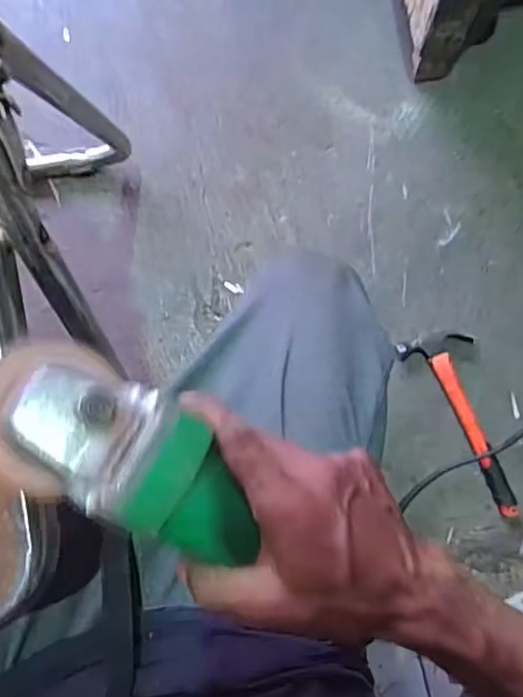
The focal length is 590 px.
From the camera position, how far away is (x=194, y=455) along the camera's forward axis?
0.281m

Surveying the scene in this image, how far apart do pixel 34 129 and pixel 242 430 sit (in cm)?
62.6

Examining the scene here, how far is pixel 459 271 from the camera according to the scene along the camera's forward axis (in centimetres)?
76.6

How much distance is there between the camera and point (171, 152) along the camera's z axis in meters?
0.775

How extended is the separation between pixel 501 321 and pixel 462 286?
0.068 m

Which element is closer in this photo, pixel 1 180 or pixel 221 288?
pixel 1 180

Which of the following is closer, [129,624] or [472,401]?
[129,624]

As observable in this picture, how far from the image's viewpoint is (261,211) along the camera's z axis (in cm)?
76.9

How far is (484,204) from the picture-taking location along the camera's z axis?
771 millimetres

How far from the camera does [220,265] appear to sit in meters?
0.763

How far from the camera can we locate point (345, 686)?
1.441 ft

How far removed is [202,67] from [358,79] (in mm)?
200

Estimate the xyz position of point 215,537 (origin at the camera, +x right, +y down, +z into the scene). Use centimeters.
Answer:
(-2.3, 9.8, 29.5)

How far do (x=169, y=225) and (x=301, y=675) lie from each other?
548 millimetres

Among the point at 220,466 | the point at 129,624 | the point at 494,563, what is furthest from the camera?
the point at 494,563

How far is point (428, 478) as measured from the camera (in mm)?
741

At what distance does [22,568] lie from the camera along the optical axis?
0.319m

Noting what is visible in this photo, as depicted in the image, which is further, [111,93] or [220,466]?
[111,93]

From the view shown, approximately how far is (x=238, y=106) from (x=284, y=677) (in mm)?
663

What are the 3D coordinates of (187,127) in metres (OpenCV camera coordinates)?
(-0.091, -0.276, 0.777)

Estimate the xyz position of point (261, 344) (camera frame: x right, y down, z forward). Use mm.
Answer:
(1, -2, 537)

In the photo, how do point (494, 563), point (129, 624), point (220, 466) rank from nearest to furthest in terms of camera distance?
point (220, 466), point (129, 624), point (494, 563)

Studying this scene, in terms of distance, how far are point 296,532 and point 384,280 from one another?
21.10 inches
